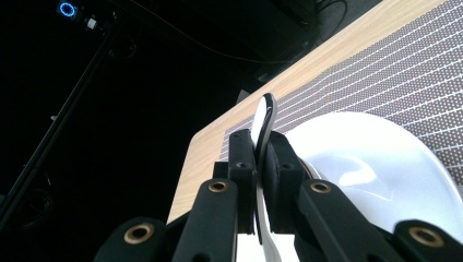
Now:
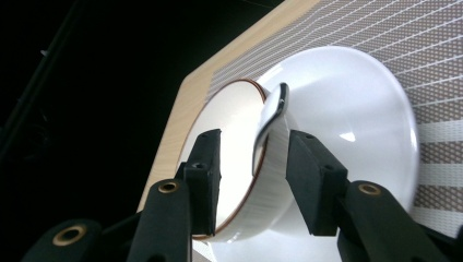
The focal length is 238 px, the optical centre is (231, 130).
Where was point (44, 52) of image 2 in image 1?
[54, 118]
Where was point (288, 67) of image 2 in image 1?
[309, 129]
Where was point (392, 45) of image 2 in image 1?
[408, 110]
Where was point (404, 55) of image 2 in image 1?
[422, 119]
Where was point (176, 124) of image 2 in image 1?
[189, 183]
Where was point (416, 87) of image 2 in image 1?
[443, 150]
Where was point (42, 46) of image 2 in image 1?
[52, 111]
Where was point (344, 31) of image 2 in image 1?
[357, 96]
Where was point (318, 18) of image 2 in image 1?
[328, 83]
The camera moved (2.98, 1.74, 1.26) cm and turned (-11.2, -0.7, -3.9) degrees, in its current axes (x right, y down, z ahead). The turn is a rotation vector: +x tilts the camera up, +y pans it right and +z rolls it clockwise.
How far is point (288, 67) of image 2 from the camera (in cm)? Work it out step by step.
Match in image 1: (309, 129)
Lens distortion: small
Corrected for the turn = (309, 129) rotated by (11.2, 0.7, 3.9) degrees = (315, 87)
Disparity in x = 315 - 288 = 27 px
Pixels from centre = 315 - 231 = 84 px
Depth = (focal length * move right - pixels from centre * move ahead) / disparity = (238 * 2.98 - 84 * 1.26) / 27 = (709.24 - 105.84) / 27 = 603.4 / 27 = 22.3 cm
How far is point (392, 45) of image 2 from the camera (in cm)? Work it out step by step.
Match in image 1: (408, 110)
Lens distortion: small
Corrected for the turn = (408, 110) rotated by (11.2, 0.7, 3.9) degrees = (421, 74)
Disparity in x = 421 - 392 = 29 px
Pixels from centre = 421 - 231 = 190 px
Depth = (focal length * move right - pixels from centre * move ahead) / disparity = (238 * 2.98 - 190 * 1.26) / 29 = (709.24 - 239.4) / 29 = 469.84 / 29 = 16.2 cm
